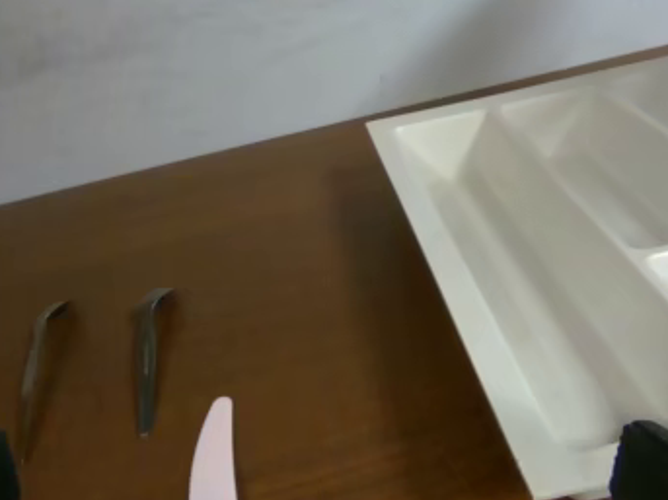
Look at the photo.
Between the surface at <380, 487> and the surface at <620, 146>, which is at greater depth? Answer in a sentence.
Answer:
In terms of distance to the camera, between the surface at <380, 487> and the surface at <620, 146> the larger belongs to the surface at <620, 146>.
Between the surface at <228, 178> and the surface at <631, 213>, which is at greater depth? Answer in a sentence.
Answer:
In terms of distance to the camera, between the surface at <228, 178> and the surface at <631, 213> the larger belongs to the surface at <228, 178>.
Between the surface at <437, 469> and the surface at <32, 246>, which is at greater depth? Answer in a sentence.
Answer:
In terms of distance to the camera, between the surface at <437, 469> and the surface at <32, 246> the larger belongs to the surface at <32, 246>.
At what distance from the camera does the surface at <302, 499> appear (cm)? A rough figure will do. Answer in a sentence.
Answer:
The picture puts the surface at <302, 499> at a depth of 28 cm.
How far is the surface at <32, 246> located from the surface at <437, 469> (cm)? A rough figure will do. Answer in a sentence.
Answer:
distance from the surface at <32, 246> to the surface at <437, 469> is roughly 39 cm
